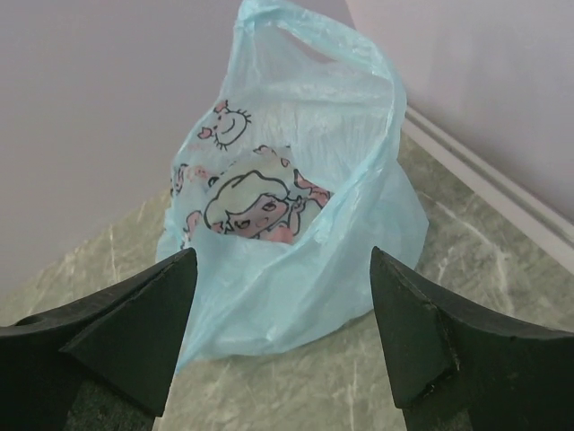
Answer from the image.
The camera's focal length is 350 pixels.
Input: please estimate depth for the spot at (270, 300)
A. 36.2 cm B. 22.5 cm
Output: A.
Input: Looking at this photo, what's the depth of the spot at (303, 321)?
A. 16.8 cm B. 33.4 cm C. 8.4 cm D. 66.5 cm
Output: B.
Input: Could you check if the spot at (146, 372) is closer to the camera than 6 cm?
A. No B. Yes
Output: A.
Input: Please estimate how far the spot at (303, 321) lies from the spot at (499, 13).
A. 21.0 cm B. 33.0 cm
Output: B.
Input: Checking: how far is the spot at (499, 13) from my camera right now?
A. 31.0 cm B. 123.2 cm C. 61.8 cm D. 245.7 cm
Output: A.
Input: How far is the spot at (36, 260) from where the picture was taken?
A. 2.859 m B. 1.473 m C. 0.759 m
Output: C.
